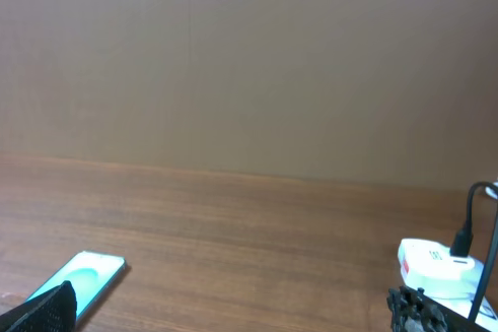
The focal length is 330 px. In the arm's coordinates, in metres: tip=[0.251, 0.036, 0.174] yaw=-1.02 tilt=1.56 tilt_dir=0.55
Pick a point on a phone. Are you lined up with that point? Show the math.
Phone: at (92, 269)
Where the gripper would land if lowered straight down: below the image
Error right in the image ≈ -0.165 m
Error up in the image ≈ 0.227 m
Image right, in the arm's axes = (cos(yaw), sin(yaw)) = (cos(-1.02), sin(-1.02)) = (0.523, -0.852)
Image up, in the arm's axes = (-sin(yaw), cos(yaw)) = (0.852, 0.523)
Move = error right × image right + error up × image up = -0.165 × (0.523, -0.852) + 0.227 × (0.852, 0.523) = (0.107, 0.259) m
New position = tip + move = (0.251, 0.036) + (0.107, 0.259) = (0.358, 0.295) m
Length of the move = √(0.107² + 0.259²) = 0.280 m
Lined up (within 0.02 m)? 0.280 ≥ 0.02, so no
